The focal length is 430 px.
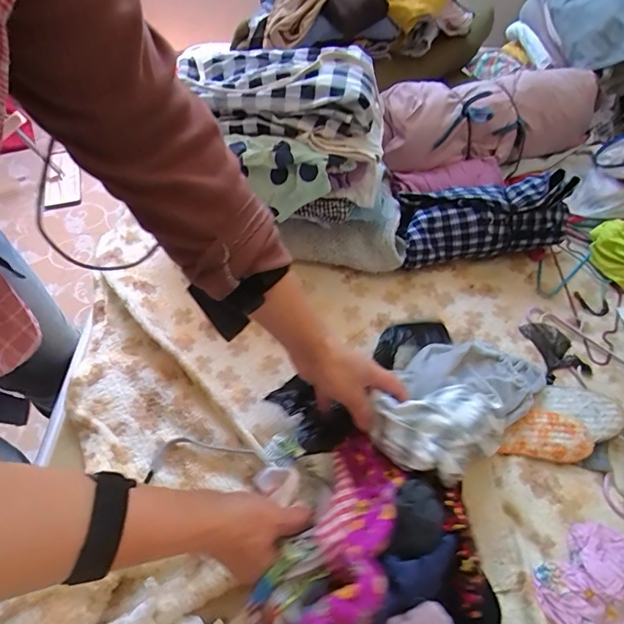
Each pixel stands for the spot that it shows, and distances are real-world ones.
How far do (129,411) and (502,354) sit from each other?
1.639 feet

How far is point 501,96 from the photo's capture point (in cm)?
77.0

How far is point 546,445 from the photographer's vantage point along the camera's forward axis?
1.720 feet

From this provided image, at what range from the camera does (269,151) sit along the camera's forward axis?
0.585 metres

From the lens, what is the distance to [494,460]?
1.730 ft

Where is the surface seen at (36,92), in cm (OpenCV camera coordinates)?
(-17.3, -13.7, 26.8)

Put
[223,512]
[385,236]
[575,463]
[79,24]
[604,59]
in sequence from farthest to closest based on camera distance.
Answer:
[604,59]
[385,236]
[575,463]
[223,512]
[79,24]

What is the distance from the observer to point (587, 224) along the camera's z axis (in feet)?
2.506

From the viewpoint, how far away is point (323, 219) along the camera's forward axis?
0.651 m

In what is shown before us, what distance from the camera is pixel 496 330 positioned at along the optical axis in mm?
638

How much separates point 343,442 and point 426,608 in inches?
7.12

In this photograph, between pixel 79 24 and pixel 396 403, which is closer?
pixel 79 24

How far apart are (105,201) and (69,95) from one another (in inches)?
50.43

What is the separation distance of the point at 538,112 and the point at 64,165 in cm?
152.6

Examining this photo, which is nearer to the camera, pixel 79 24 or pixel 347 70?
pixel 79 24

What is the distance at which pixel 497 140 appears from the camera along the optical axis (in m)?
0.757

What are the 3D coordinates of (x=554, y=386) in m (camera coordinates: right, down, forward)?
(0.328, 0.101, 0.580)

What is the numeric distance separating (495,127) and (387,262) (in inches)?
12.94

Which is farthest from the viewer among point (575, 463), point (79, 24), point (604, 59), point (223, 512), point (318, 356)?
point (604, 59)

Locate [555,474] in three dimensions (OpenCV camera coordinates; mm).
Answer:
(295, 197, 518)

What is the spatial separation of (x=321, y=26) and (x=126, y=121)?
62.7 centimetres

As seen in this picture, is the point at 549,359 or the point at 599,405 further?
the point at 549,359

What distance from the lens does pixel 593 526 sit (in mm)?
479
